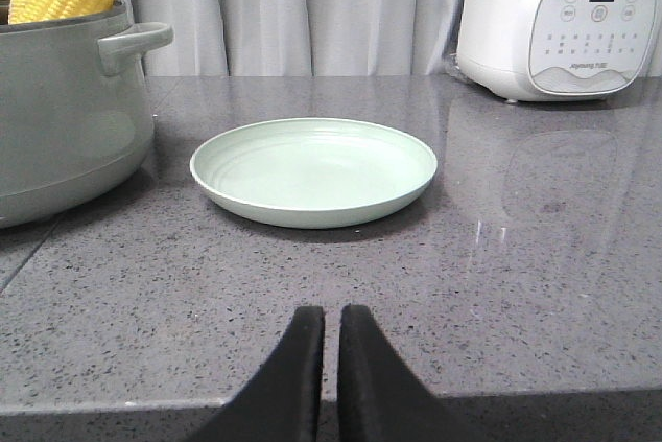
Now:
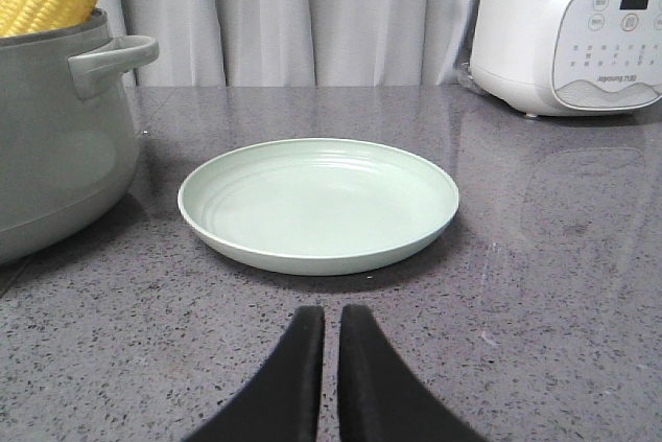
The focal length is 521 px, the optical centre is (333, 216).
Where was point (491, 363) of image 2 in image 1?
[457, 292]
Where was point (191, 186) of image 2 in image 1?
[201, 156]
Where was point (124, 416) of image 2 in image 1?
[153, 329]
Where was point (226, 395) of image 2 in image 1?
[235, 315]
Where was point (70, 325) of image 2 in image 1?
[101, 266]
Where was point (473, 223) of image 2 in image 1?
[452, 190]
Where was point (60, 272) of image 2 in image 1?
[88, 227]
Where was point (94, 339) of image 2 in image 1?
[123, 276]
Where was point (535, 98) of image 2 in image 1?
[514, 85]
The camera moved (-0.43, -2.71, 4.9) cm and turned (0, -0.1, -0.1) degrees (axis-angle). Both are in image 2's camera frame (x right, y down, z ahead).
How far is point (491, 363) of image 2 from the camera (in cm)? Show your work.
Match in image 1: (457, 292)
Lens distortion: small
Corrected for the turn = (457, 292) rotated by (0, 0.1, 0.1) degrees = (458, 292)
Parallax in y = 292 - 363 = -71 px
Pixels from centre = 292 - 216 = 76 px
Depth = (focal length * move down - pixels from centre * move ahead) / parallax = (521 * (-2.71) - 76 * 4.9) / (-71) = (-1411.91 - 372.4) / (-71) = -1784.31 / (-71) = 25.1 cm
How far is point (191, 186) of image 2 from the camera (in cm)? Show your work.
Match in image 1: (201, 156)
Lens distortion: small
Corrected for the turn = (201, 156) rotated by (0, 0.1, 0.1) degrees = (202, 156)
Parallax in y = 156 - 186 = -30 px
Pixels from centre = 156 - 216 = -60 px
Depth = (focal length * move down - pixels from centre * move ahead) / parallax = (521 * (-2.71) - (-60) * 4.9) / (-30) = (-1411.91 - (-294)) / (-30) = -1117.91 / (-30) = 37.3 cm
